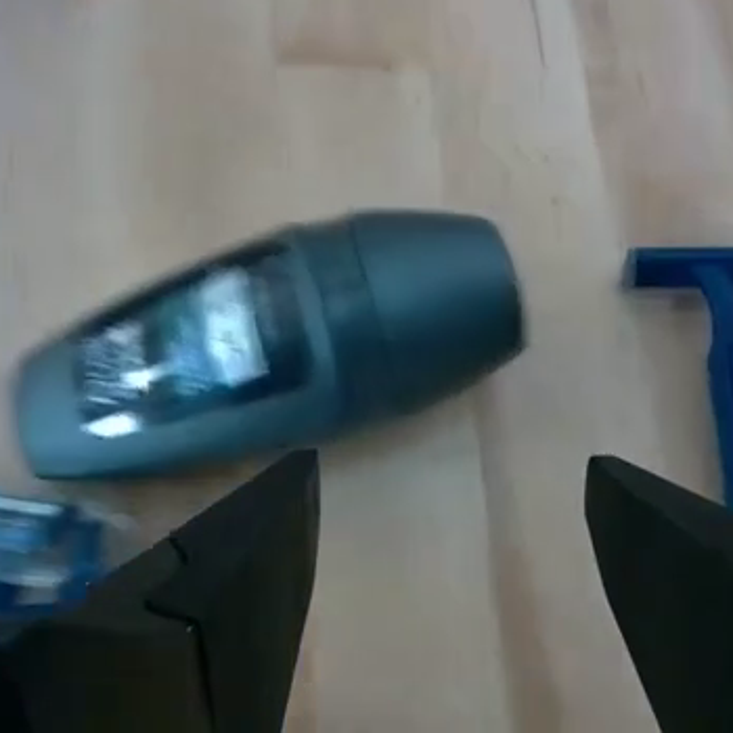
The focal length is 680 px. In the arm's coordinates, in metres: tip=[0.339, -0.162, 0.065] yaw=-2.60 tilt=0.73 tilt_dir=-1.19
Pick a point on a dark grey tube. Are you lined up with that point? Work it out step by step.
Dark grey tube: at (275, 346)
Spot straight below the gripper: (408, 524)
Gap right in the picture ≈ -0.030 m
Gap up in the picture ≈ 0.027 m
Picture right, in the arm's axes = (cos(yaw), sin(yaw)) = (cos(-2.60), sin(-2.60)) = (-0.857, -0.516)
Picture up, in the arm's axes = (-sin(yaw), cos(yaw)) = (0.516, -0.857)
Move = gap right × picture right + gap up × picture up = -0.030 × (-0.857, -0.516) + 0.027 × (0.516, -0.857) = (0.040, -0.008) m
Goal = tip + move = (0.339, -0.162) + (0.040, -0.008) = (0.379, -0.170) m
Distance to move = √(0.040² + (-0.008)²) = 0.041 m
Lined up (within 0.02 m)? 0.041 ≥ 0.02, so no
